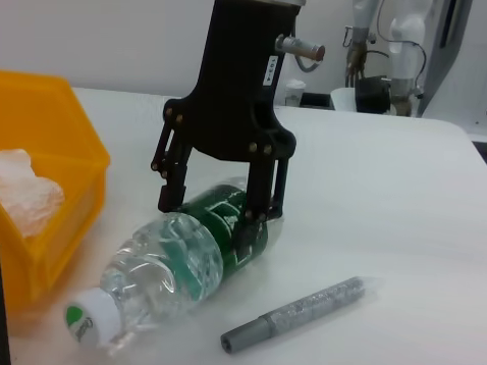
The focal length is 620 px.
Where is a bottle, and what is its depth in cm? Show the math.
Position in the image: (177, 259)
Edge pixels: (141, 227), (188, 310)
Size in the image = √((188 − 141)² + (310 − 227)²) = 95 px
Actual size ≈ 5.7 cm
Depth = focal length × actual size / size in the image = 620 × 5.7 / 95 = 37.2 cm
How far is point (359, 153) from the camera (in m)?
0.640
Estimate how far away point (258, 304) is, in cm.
42.0
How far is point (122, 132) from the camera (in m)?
0.676
